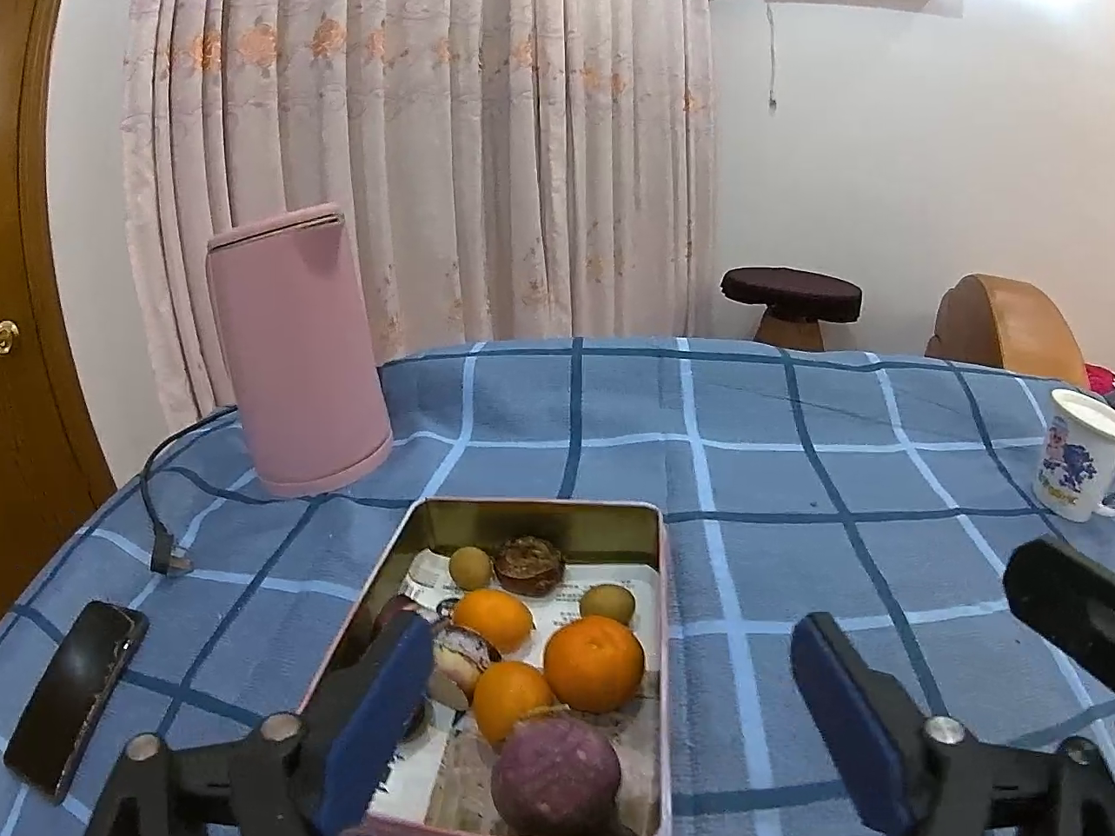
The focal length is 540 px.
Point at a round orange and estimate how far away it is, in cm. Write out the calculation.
Location: (595, 661)
Opposite edges: (551, 687), (640, 642)
Size in pixels = √((640 - 551)² + (687 - 642)²) = 100 px
Actual size ≈ 4.5 cm
Depth = focal length · actual size / size in pixels = 540 · 4.5 / 100 = 24.3 cm
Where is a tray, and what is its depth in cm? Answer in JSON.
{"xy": [431, 814], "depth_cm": 18.3}
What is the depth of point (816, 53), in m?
1.816
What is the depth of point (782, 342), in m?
2.110
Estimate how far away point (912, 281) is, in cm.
218.5
